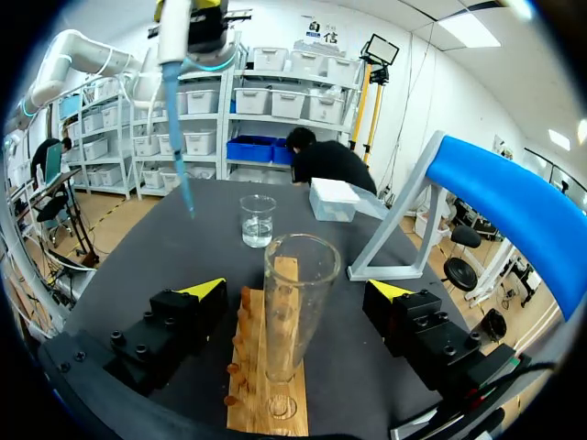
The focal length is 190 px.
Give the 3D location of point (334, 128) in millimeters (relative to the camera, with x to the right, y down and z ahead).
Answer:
(321, -749, 1558)

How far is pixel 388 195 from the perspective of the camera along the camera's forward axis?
245.6 centimetres

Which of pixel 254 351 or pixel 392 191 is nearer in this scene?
pixel 254 351

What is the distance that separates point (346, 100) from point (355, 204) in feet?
5.926

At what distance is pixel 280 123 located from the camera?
2025 mm

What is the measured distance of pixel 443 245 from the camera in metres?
1.873

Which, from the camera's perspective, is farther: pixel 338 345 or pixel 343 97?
pixel 343 97

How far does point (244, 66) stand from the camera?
145.6 centimetres

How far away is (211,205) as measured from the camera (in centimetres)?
47.0

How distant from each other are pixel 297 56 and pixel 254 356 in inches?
73.60

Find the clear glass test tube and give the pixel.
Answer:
[295, 276]

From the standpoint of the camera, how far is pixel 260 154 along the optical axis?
1.599 meters

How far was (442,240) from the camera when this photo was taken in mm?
1949

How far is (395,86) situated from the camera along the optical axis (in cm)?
178.7

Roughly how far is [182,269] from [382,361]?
0.336 meters

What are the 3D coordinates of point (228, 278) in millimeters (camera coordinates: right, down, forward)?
(-110, 102, 284)

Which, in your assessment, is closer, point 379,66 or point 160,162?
point 379,66

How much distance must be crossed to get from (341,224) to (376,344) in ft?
1.024
